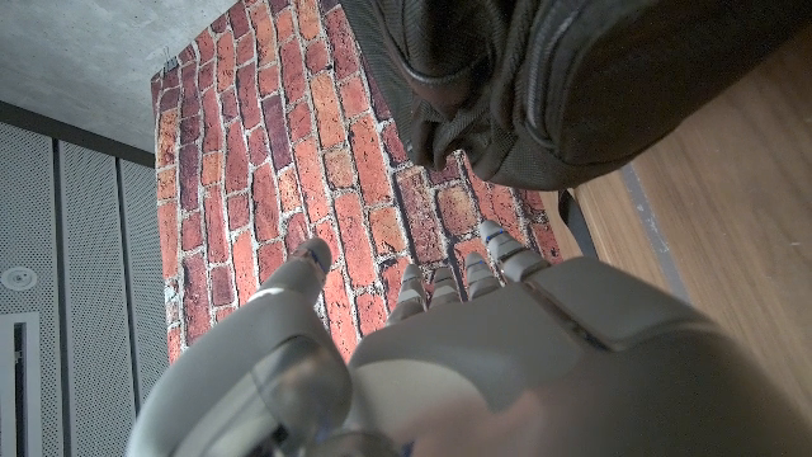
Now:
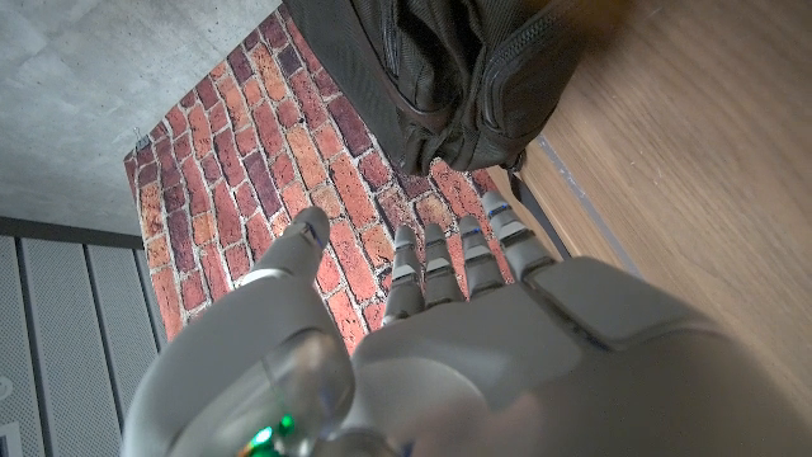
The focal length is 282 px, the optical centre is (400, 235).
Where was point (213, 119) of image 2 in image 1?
[240, 51]
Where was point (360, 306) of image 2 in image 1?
[354, 292]
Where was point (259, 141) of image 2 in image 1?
[281, 83]
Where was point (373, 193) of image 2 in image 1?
[392, 169]
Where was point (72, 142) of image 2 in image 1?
[106, 51]
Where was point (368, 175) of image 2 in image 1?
[391, 146]
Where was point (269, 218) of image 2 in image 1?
[277, 172]
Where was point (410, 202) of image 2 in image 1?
[432, 188]
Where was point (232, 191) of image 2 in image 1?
[246, 133]
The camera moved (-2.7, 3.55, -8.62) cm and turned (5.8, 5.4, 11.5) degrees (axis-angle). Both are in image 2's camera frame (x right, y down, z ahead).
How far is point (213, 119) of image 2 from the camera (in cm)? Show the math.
Same point in image 1: (240, 51)
Lens distortion: small, but non-square pixels can throw off triangulation
Estimated depth ≈ 87.1 cm
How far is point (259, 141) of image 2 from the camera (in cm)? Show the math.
Same point in image 1: (281, 83)
Lens distortion: small, but non-square pixels can throw off triangulation
Estimated depth ≈ 79.4 cm
